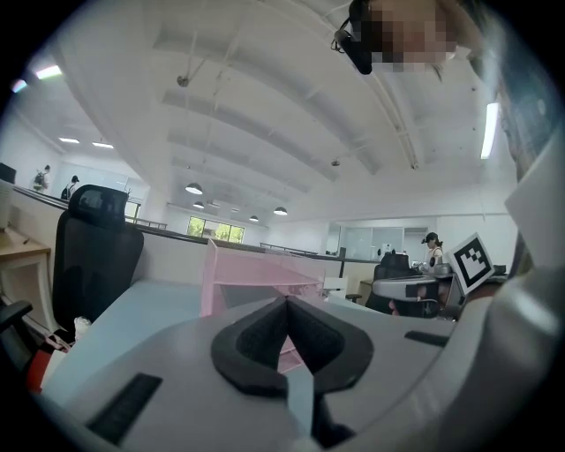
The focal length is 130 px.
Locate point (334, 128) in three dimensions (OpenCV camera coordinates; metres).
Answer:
(1.023, -2.054, 2.240)

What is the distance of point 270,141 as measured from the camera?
281.9cm

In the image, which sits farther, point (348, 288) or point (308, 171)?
point (308, 171)

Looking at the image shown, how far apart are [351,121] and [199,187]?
384.4 cm

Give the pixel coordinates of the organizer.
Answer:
(247, 274)

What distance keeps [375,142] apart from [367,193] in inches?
54.44

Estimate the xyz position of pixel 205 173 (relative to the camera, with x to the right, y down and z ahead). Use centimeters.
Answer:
(-256.4, -181.8, 379.7)

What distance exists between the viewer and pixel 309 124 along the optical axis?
2.301 metres

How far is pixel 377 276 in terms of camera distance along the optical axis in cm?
128.3

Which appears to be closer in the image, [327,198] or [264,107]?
[264,107]

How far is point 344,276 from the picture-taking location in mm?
1374

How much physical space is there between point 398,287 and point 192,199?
19.954ft

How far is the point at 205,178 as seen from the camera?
408.2 centimetres

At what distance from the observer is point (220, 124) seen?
242.4cm

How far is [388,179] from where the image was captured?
2.837 meters

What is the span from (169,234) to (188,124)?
11.383 feet

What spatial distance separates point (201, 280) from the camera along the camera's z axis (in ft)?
1.983

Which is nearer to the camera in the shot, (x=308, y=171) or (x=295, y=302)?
(x=295, y=302)
